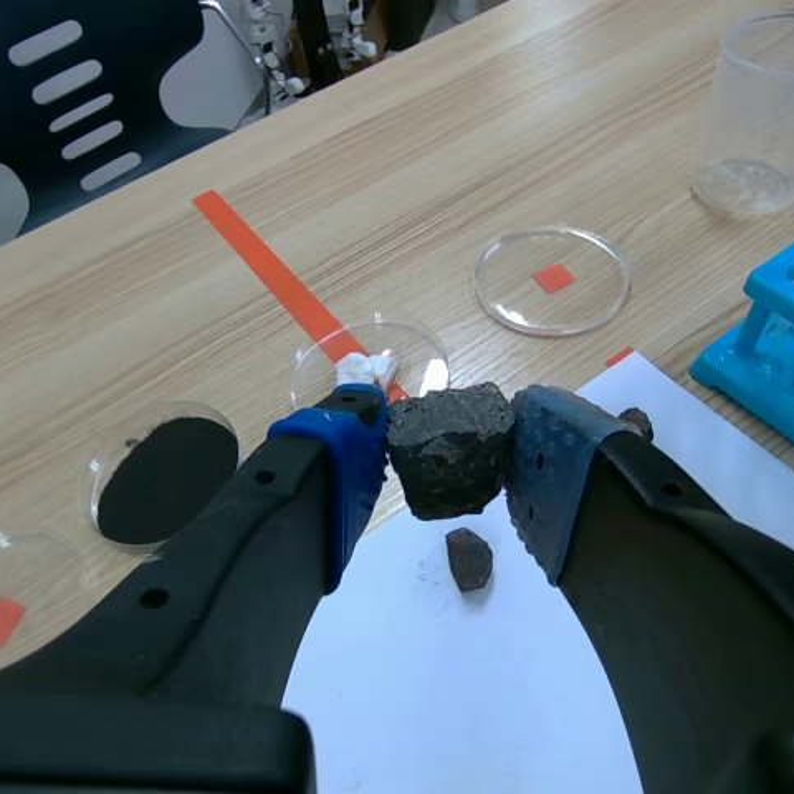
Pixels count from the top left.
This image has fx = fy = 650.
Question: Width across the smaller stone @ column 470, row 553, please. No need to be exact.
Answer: ~19 mm

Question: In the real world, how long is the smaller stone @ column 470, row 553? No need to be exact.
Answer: ~27 mm

